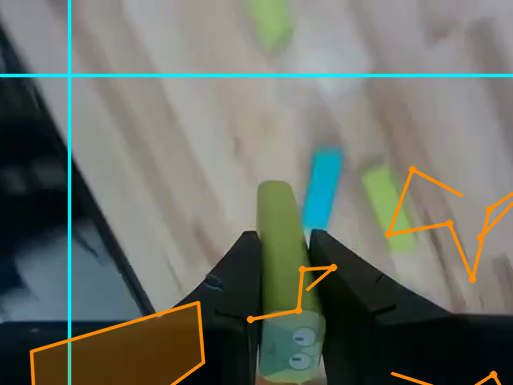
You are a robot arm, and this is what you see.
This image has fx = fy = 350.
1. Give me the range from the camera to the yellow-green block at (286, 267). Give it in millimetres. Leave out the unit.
89
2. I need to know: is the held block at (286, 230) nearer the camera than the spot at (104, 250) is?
Yep
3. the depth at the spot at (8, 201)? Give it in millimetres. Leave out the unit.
402
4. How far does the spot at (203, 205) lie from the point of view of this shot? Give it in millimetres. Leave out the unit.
356
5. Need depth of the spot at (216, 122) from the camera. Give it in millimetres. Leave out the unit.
329
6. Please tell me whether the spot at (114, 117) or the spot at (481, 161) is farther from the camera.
spot at (114, 117)
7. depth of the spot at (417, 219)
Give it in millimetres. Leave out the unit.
301
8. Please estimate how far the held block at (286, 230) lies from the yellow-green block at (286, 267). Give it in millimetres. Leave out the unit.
20
